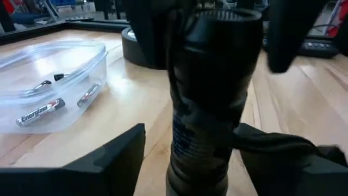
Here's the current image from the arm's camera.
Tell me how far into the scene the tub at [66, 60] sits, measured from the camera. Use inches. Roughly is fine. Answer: Roughly 12 inches.
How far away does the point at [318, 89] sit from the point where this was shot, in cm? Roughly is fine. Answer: Roughly 24 centimeters.
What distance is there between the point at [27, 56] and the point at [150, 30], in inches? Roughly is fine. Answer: Roughly 15 inches.
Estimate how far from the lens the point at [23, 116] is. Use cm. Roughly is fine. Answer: Roughly 16 centimeters.
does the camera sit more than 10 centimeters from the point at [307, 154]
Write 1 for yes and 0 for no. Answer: 0
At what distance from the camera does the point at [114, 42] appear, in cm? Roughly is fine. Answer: Roughly 42 centimeters.
